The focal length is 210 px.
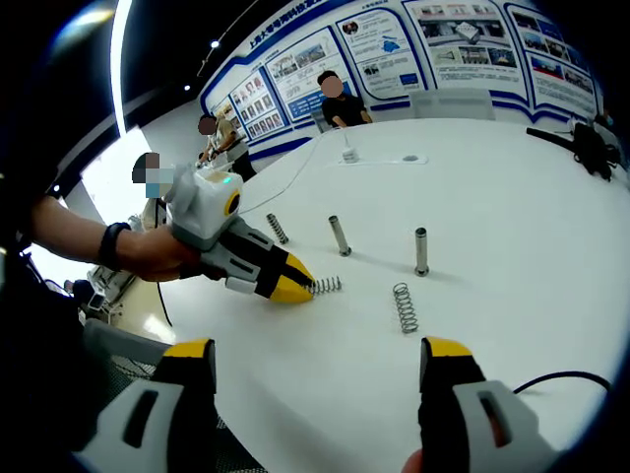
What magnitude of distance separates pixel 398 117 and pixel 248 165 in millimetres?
1878

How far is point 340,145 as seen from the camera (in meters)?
0.758

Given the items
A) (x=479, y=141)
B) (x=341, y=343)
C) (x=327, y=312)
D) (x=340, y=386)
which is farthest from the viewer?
(x=479, y=141)

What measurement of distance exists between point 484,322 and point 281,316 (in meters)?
0.223

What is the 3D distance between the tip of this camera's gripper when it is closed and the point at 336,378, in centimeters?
6.7

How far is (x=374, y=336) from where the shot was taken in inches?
6.96

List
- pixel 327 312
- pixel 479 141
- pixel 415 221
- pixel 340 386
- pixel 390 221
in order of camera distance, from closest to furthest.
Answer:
1. pixel 340 386
2. pixel 327 312
3. pixel 415 221
4. pixel 390 221
5. pixel 479 141

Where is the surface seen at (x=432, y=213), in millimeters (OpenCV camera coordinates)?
(169, -46, 274)

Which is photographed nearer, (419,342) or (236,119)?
(419,342)

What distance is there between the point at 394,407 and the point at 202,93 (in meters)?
5.389

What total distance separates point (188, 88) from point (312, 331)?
4.810m

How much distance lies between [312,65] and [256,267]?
2.675m

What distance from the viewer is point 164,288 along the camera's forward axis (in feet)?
1.363

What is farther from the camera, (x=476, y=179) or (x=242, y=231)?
(x=476, y=179)

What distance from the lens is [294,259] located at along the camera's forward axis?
250mm

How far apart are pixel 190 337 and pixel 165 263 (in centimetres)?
15.5

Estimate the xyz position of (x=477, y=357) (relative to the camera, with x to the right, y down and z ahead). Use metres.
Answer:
(0.134, 0.095, 0.117)

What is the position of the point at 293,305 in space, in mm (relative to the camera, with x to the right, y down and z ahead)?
(-30, 74, 242)

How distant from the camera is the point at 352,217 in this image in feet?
1.116

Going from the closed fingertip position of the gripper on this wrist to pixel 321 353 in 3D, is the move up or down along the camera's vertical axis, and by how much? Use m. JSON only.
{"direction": "down", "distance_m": 0.044}

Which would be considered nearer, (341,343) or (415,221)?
(341,343)

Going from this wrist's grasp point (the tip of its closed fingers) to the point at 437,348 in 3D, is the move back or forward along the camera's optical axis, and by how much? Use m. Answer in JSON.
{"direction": "back", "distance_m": 0.044}

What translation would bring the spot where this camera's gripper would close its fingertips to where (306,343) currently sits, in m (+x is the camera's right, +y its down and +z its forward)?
(-0.017, 0.040, 0.071)

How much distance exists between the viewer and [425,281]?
0.653 ft

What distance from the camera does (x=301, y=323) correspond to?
0.218m

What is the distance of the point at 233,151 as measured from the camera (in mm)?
2218

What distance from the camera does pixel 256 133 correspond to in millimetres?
3212
